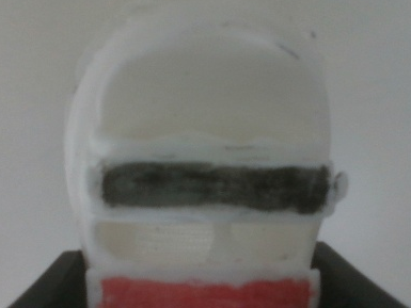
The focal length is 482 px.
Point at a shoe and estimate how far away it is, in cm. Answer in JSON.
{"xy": [203, 133], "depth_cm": 8.8}
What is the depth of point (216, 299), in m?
0.087
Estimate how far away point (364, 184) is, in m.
0.173
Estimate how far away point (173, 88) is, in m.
0.089
